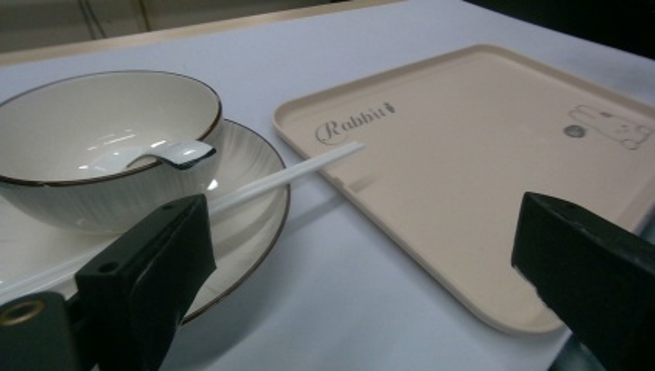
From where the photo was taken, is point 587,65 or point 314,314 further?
point 587,65

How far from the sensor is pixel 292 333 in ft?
0.571

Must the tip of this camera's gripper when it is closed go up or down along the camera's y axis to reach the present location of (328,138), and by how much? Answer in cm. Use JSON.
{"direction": "up", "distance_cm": 5.0}

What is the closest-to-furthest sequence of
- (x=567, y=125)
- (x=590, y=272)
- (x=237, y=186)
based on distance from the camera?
(x=590, y=272) → (x=237, y=186) → (x=567, y=125)

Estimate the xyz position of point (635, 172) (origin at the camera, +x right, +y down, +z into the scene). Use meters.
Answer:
(0.276, -0.012, 0.298)

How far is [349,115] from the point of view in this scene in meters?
0.329

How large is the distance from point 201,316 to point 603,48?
689 millimetres

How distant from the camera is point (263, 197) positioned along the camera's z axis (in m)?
0.220

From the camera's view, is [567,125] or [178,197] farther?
[567,125]

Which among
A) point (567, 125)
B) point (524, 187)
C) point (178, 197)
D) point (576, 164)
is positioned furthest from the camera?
point (567, 125)

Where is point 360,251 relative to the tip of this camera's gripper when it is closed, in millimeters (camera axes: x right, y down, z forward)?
(12, 35, 102)

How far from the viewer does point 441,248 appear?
0.220 metres

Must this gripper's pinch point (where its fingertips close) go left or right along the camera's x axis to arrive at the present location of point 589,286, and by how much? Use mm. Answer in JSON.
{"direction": "right", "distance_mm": 45}

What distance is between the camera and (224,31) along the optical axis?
46.4cm

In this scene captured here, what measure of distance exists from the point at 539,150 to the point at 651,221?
0.100 meters

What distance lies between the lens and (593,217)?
0.076 m

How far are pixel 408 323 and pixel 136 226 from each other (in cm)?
15.5

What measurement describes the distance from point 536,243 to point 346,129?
24.1 cm

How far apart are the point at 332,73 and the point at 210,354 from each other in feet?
1.064

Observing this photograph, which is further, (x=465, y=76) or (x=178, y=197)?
(x=465, y=76)

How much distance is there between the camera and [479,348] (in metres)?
0.177

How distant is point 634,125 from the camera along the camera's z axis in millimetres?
358

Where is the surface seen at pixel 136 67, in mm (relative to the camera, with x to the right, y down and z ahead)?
(-212, -132, 370)

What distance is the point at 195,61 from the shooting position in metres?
0.392

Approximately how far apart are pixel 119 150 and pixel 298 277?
142 millimetres

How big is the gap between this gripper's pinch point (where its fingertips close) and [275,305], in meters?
0.099

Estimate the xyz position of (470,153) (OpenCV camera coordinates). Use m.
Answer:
(0.128, -0.029, 0.299)
